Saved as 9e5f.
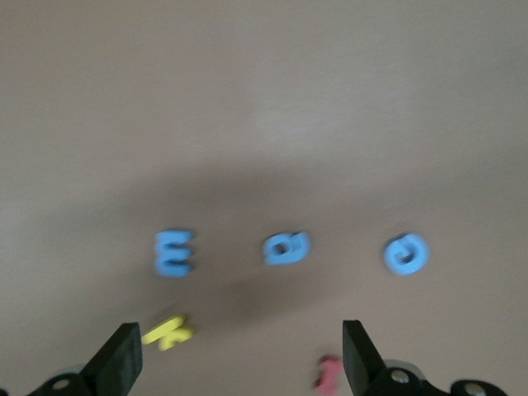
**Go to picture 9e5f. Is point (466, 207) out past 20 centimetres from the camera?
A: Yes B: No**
A

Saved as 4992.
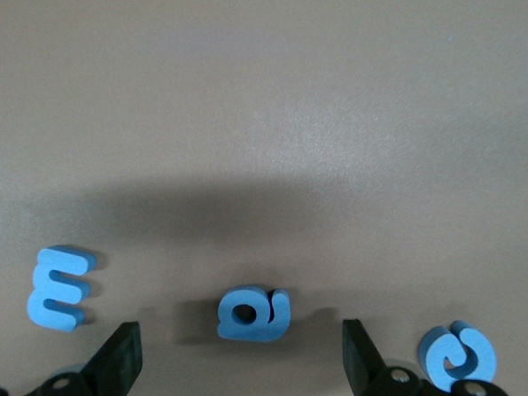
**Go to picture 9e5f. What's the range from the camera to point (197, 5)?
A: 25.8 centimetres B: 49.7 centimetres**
A

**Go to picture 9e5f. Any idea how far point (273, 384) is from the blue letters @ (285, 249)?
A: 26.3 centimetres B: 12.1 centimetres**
B

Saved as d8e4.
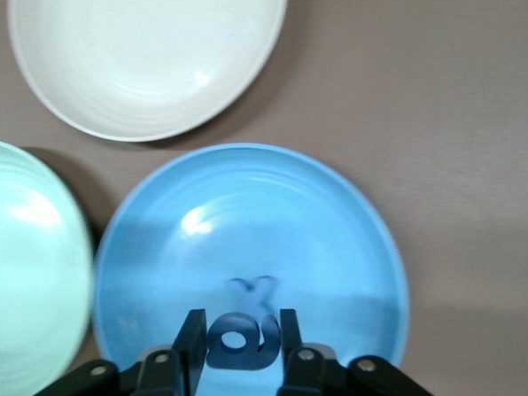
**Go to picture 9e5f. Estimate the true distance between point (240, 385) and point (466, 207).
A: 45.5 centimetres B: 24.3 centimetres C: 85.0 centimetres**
B

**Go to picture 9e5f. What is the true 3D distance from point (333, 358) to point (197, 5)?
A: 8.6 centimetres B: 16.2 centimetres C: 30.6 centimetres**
C

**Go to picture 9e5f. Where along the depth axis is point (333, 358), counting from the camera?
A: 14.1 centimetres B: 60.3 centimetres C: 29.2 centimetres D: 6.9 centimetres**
C

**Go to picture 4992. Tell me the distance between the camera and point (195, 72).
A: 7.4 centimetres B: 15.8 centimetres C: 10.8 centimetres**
B

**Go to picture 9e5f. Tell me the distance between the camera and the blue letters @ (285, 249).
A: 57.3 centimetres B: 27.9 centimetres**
B

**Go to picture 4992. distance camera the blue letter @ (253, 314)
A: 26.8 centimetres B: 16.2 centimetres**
B

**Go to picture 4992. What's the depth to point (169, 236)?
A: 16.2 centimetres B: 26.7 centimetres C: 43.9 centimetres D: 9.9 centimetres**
A

